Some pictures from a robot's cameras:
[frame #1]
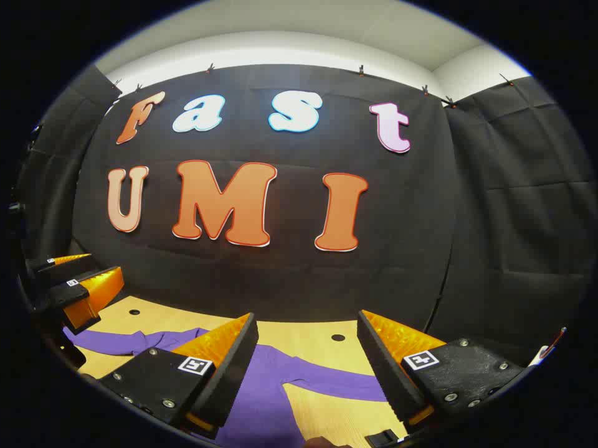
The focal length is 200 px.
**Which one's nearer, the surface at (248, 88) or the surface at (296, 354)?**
The surface at (296, 354).

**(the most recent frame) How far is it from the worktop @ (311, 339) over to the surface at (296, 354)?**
About 0.120 m.

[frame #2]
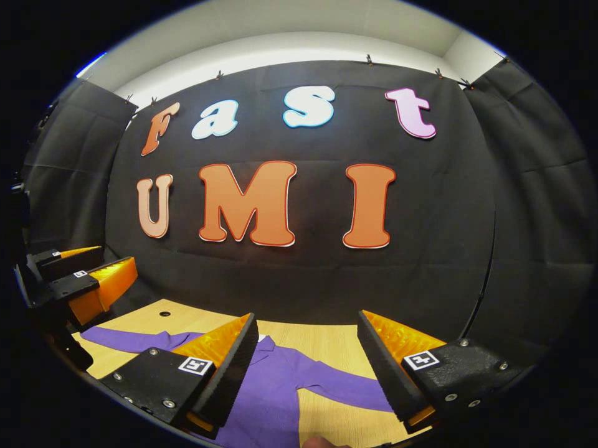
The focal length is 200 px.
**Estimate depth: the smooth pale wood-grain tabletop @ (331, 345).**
About 0.553 m.

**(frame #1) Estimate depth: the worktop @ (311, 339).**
About 0.623 m.

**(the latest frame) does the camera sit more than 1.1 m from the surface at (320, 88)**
Nope.

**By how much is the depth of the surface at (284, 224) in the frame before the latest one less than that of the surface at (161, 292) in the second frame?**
0.137 m.

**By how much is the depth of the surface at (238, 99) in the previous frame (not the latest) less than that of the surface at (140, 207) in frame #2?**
0.097 m.

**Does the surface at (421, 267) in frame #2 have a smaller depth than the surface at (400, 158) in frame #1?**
Yep.

